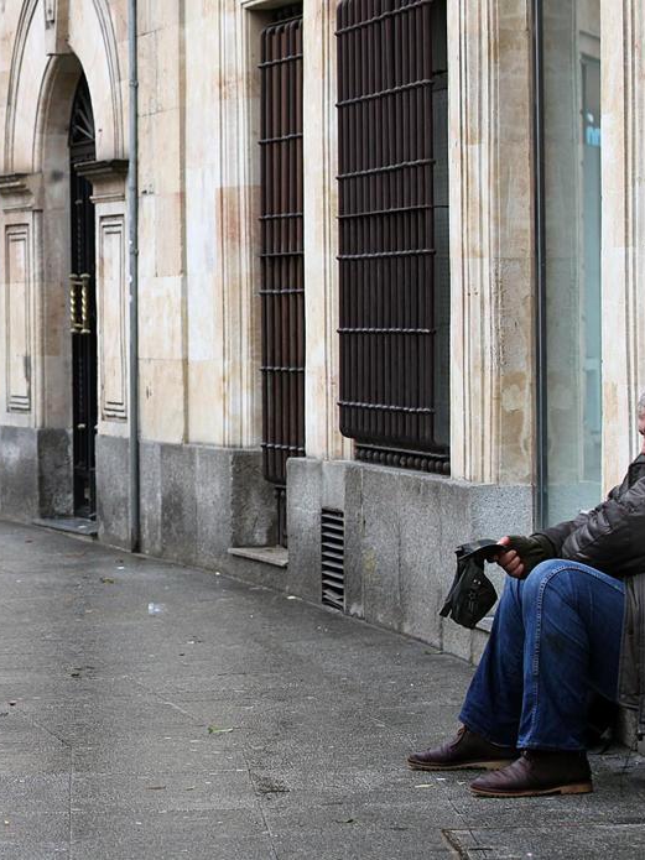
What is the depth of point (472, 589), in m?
7.254
